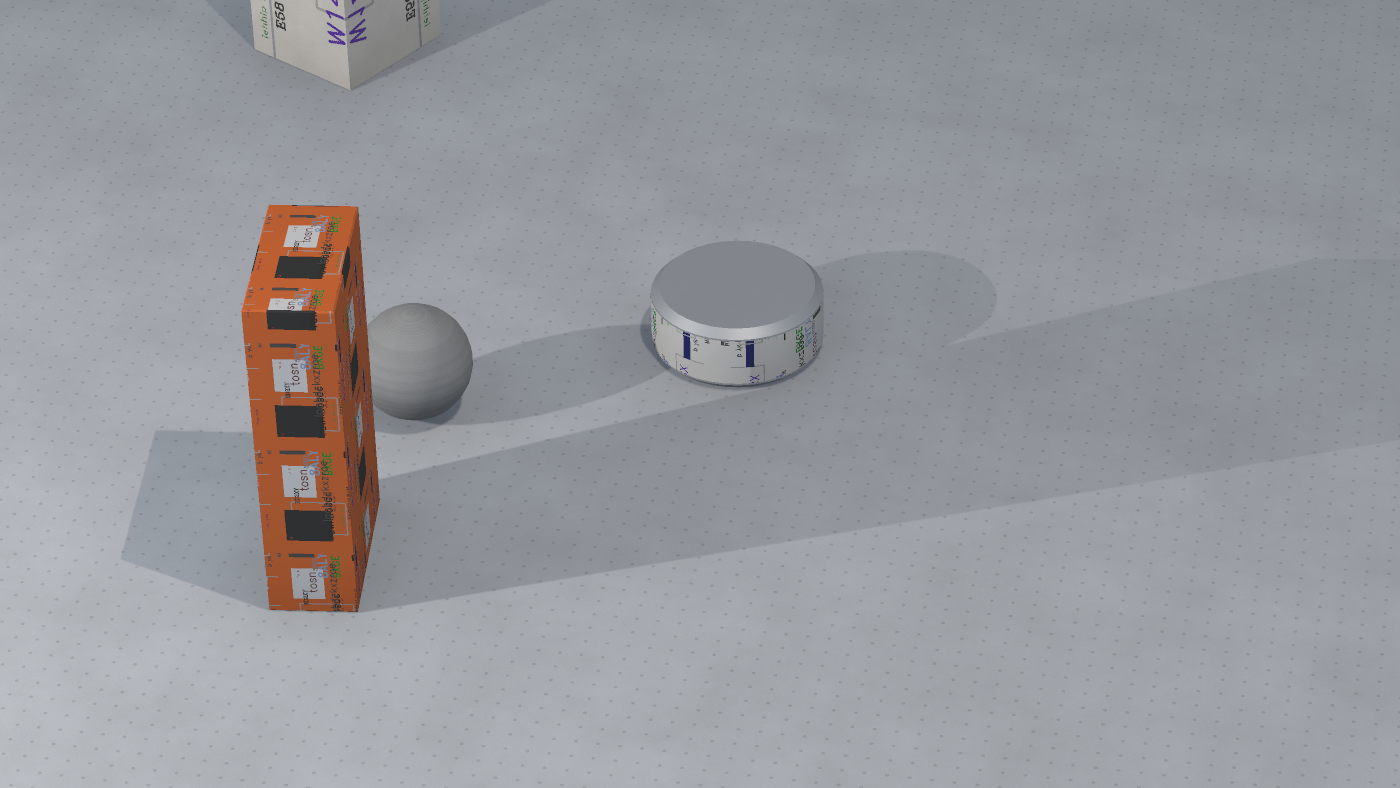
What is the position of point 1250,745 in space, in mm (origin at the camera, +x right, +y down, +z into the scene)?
(240, 153, 1835)

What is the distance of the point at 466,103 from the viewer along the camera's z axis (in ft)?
7.47

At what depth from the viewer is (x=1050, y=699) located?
1862 millimetres

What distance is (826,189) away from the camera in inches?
86.67

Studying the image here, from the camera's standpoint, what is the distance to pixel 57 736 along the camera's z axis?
6.073ft

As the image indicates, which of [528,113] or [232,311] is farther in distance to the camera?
[528,113]

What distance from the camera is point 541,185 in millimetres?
2209

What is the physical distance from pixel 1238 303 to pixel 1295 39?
0.26 meters

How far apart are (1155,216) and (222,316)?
18.99 inches

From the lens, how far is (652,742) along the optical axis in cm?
184.2

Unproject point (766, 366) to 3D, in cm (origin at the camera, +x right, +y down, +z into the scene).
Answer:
(3.2, -1.3, 204.9)

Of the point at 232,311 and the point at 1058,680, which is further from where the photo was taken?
the point at 232,311

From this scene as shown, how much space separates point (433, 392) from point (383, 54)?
1.139 ft

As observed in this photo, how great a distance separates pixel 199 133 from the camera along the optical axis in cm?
225.5

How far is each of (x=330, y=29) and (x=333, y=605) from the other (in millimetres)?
463

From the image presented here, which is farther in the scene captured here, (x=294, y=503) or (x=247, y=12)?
(x=247, y=12)

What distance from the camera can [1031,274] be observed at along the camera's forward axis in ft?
7.00
